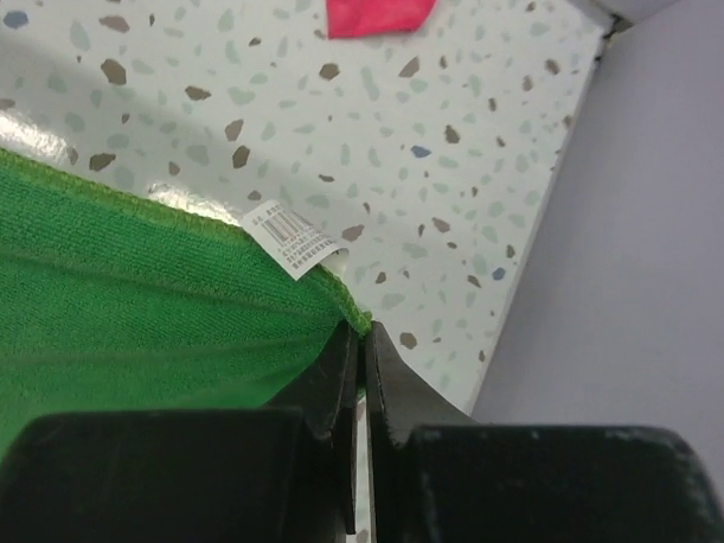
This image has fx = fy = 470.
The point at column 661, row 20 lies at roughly 49.6 cm from the camera.
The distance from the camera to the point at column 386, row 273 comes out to 43.4 cm.
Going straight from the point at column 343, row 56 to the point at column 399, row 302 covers 23.0 cm.
